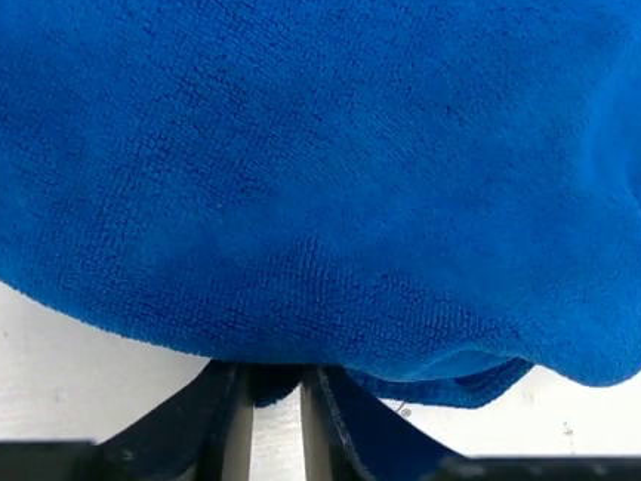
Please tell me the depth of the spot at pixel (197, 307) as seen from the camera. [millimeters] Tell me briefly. 116 mm, roughly.
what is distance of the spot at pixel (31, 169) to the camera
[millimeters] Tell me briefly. About 104 mm from the camera.
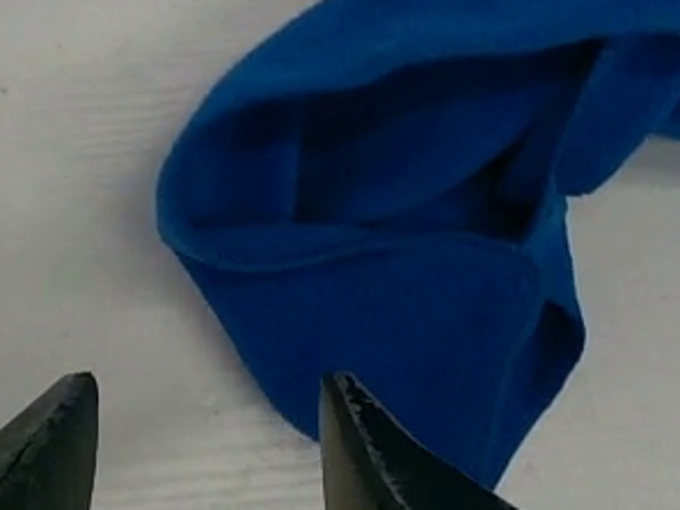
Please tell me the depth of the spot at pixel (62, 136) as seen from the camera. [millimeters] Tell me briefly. 230 mm, roughly.
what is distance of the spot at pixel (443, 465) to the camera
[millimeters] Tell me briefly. About 104 mm from the camera.
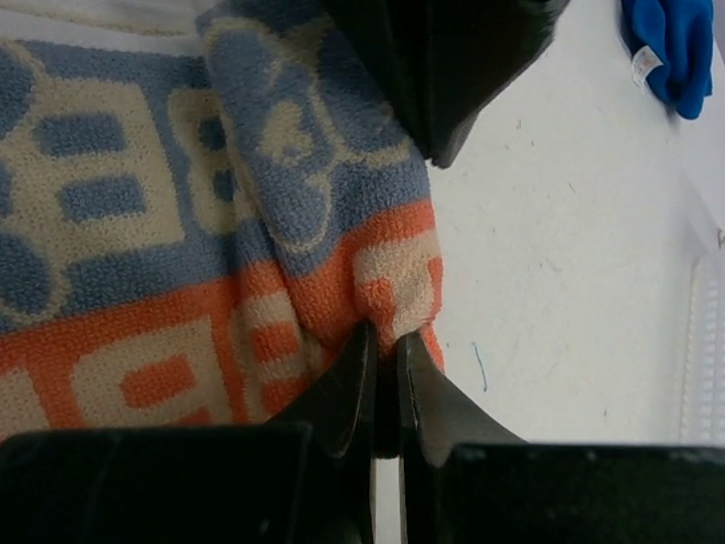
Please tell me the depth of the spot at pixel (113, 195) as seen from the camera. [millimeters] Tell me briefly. 136 mm, roughly.
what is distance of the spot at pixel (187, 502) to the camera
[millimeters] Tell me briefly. About 32 mm from the camera.
